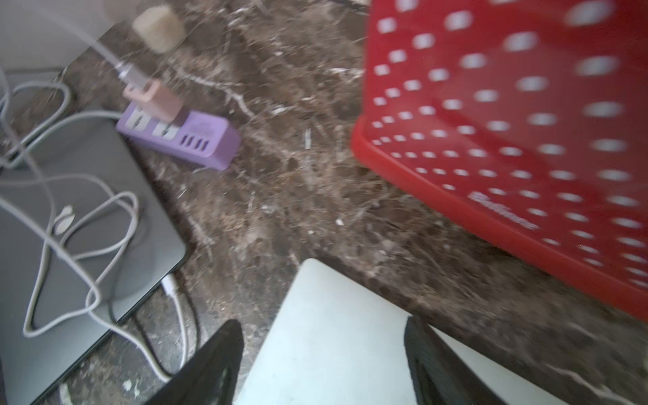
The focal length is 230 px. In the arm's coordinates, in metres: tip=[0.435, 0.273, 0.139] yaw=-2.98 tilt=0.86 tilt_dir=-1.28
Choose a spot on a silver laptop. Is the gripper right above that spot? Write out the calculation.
Silver laptop: pixel (333, 350)
Spot straight below the gripper: (341, 315)
Error right in the picture ≈ -0.008 m
Error up in the picture ≈ -0.025 m
Picture right, in the arm's axes = (cos(yaw), sin(yaw)) = (cos(-2.98), sin(-2.98)) = (-0.987, -0.161)
Picture up, in the arm's axes = (-sin(yaw), cos(yaw)) = (0.161, -0.987)
Move = error right × picture right + error up × picture up = -0.008 × (-0.987, -0.161) + (-0.025) × (0.161, -0.987) = (0.004, 0.026) m
Goal = tip + move = (0.435, 0.273) + (0.004, 0.026) = (0.439, 0.299) m
Length of the move = √(0.004² + 0.026²) = 0.026 m
Lined up (within 0.02 m)? 0.026 ≥ 0.02, so no
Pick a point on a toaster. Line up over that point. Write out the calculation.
Toaster: pixel (508, 122)
Spot straight below the gripper: (341, 315)
Error right in the picture ≈ 0.090 m
Error up in the picture ≈ 0.086 m
Picture right, in the arm's axes = (cos(yaw), sin(yaw)) = (cos(-2.98), sin(-2.98)) = (-0.987, -0.161)
Picture up, in the arm's axes = (-sin(yaw), cos(yaw)) = (0.161, -0.987)
Move = error right × picture right + error up × picture up = 0.090 × (-0.987, -0.161) + 0.086 × (0.161, -0.987) = (-0.075, -0.099) m
Goal = tip + move = (0.435, 0.273) + (-0.075, -0.099) = (0.360, 0.174) m
Length of the move = √((-0.075)² + (-0.099)²) = 0.124 m
Already lined up (within 0.02 m)? 0.124 ≥ 0.02, so no
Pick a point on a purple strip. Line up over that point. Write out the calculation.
Purple strip: pixel (207, 143)
Spot straight below the gripper: (341, 315)
Error right in the picture ≈ -0.148 m
Error up in the picture ≈ 0.162 m
Picture right, in the arm's axes = (cos(yaw), sin(yaw)) = (cos(-2.98), sin(-2.98)) = (-0.987, -0.161)
Picture up, in the arm's axes = (-sin(yaw), cos(yaw)) = (0.161, -0.987)
Move = error right × picture right + error up × picture up = -0.148 × (-0.987, -0.161) + 0.162 × (0.161, -0.987) = (0.172, -0.136) m
Goal = tip + move = (0.435, 0.273) + (0.172, -0.136) = (0.607, 0.137) m
Length of the move = √(0.172² + (-0.136)²) = 0.219 m
Already lined up (within 0.02 m)? 0.219 ≥ 0.02, so no
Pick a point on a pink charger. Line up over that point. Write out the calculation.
Pink charger: pixel (158, 100)
Spot straight below the gripper: (341, 315)
Error right in the picture ≈ -0.184 m
Error up in the picture ≈ 0.189 m
Picture right, in the arm's axes = (cos(yaw), sin(yaw)) = (cos(-2.98), sin(-2.98)) = (-0.987, -0.161)
Picture up, in the arm's axes = (-sin(yaw), cos(yaw)) = (0.161, -0.987)
Move = error right × picture right + error up × picture up = -0.184 × (-0.987, -0.161) + 0.189 × (0.161, -0.987) = (0.212, -0.157) m
Goal = tip + move = (0.435, 0.273) + (0.212, -0.157) = (0.647, 0.116) m
Length of the move = √(0.212² + (-0.157)²) = 0.264 m
Already lined up (within 0.02 m)? 0.264 ≥ 0.02, so no
